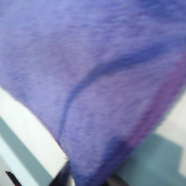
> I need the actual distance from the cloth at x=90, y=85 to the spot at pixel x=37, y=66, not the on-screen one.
Taking depth into account, the cloth at x=90, y=85 and the spot at pixel x=37, y=66 are 4.1 cm apart.
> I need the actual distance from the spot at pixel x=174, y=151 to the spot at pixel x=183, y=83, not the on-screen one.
Taking depth into account, the spot at pixel x=174, y=151 and the spot at pixel x=183, y=83 are 2.8 cm apart.
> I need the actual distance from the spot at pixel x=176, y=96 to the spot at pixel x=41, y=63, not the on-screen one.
Taking depth into account, the spot at pixel x=176, y=96 and the spot at pixel x=41, y=63 are 7.1 cm apart.
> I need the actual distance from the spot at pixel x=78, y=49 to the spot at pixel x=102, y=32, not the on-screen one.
Taking depth into account, the spot at pixel x=78, y=49 and the spot at pixel x=102, y=32 are 1.4 cm apart.
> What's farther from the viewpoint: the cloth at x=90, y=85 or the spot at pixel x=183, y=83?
Of the pair the cloth at x=90, y=85 and the spot at pixel x=183, y=83, the one farther out is the cloth at x=90, y=85.
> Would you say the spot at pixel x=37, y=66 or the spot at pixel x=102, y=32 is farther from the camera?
In terms of distance to the camera, between the spot at pixel x=37, y=66 and the spot at pixel x=102, y=32 the larger belongs to the spot at pixel x=37, y=66.
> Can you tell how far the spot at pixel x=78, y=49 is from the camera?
From the look of it, the spot at pixel x=78, y=49 is 7.2 cm from the camera.
